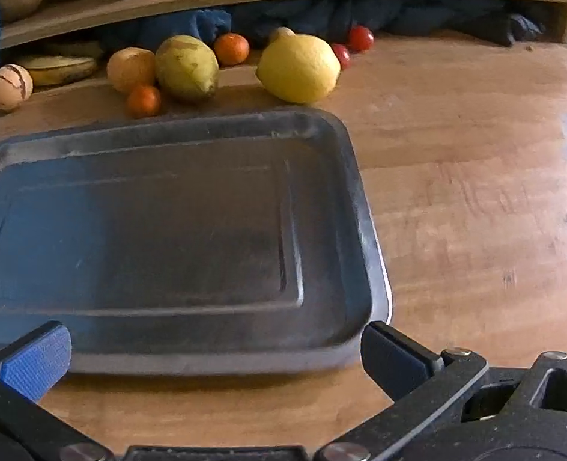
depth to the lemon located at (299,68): 0.326 m
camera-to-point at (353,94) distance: 0.368 m
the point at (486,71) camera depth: 0.392 m
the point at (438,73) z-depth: 0.388 m
